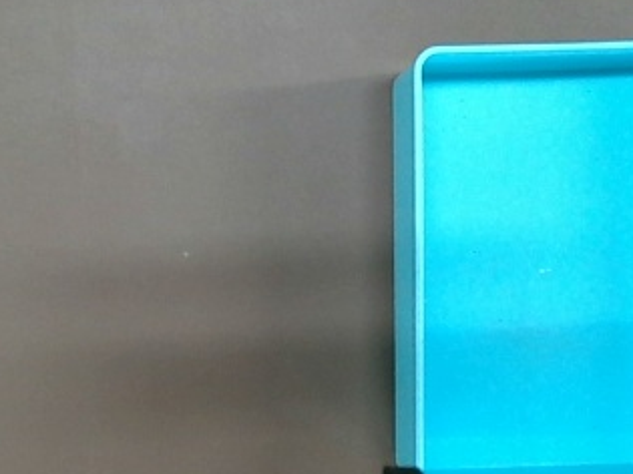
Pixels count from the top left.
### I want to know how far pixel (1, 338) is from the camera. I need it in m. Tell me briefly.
Its depth is about 0.562 m.

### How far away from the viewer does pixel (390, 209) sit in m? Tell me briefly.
Pixel (390, 209) sits about 0.583 m away.

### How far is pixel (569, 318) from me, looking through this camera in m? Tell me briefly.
Looks like 0.610 m.

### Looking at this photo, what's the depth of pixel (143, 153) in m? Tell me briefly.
About 0.555 m from the camera.

